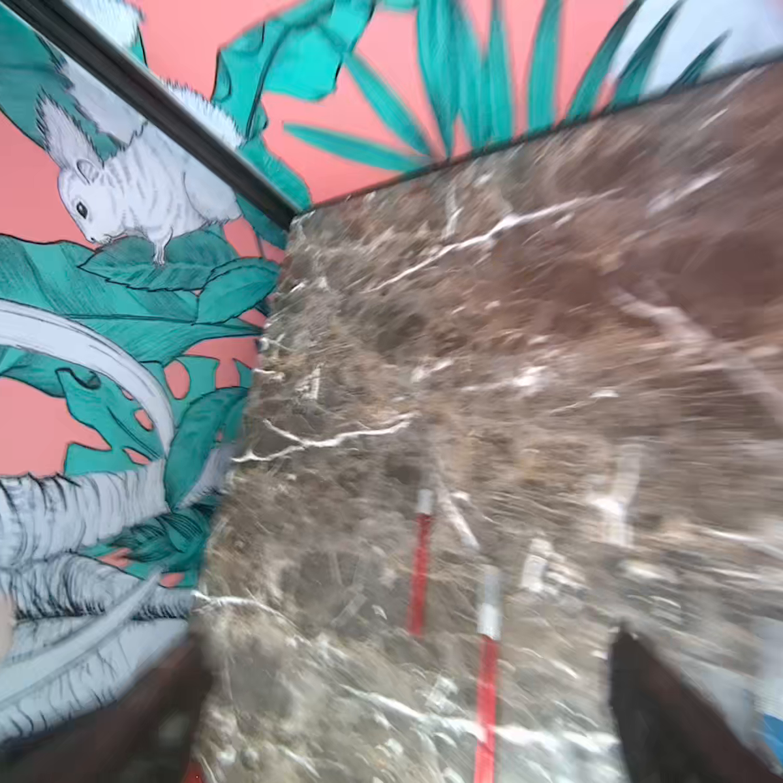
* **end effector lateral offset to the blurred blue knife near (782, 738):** right 8 inches
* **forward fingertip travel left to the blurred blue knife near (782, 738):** 3 inches
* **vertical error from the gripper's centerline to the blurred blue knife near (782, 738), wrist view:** down 7 inches
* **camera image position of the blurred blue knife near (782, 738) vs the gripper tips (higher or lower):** lower
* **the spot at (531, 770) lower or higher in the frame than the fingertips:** lower
